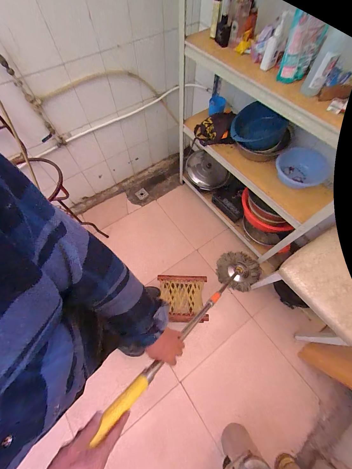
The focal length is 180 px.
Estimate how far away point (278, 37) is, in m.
0.641
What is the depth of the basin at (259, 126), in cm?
91.6
